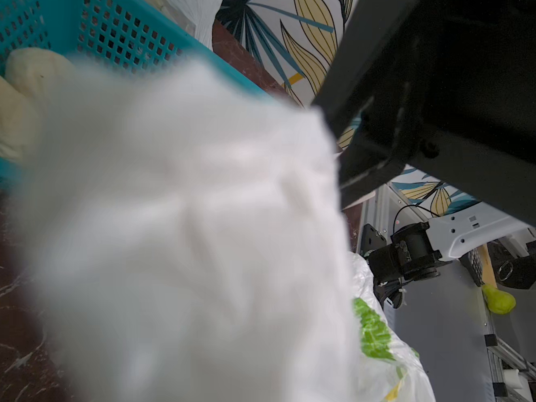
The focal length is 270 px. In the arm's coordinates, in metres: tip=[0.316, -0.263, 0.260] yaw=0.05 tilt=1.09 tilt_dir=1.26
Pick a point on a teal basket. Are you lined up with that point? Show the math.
Teal basket: pixel (99, 22)
Where the gripper would land if it went straight down: (131, 389)
Offset right in the picture ≈ -0.131 m
Offset up in the picture ≈ 0.365 m
Picture right, in the arm's axes = (cos(yaw), sin(yaw)) = (cos(0.05), sin(0.05)) = (0.999, 0.050)
Picture up, in the arm's axes = (-sin(yaw), cos(yaw)) = (-0.050, 0.999)
Move = offset right × picture right + offset up × picture up = -0.131 × (0.999, 0.050) + 0.365 × (-0.050, 0.999) = (-0.149, 0.358) m
Target = tip + move = (0.316, -0.263) + (-0.149, 0.358) = (0.167, 0.095) m
Length of the move = √((-0.149)² + 0.358²) = 0.388 m
Lined up (within 0.02 m)? 0.388 ≥ 0.02, so no
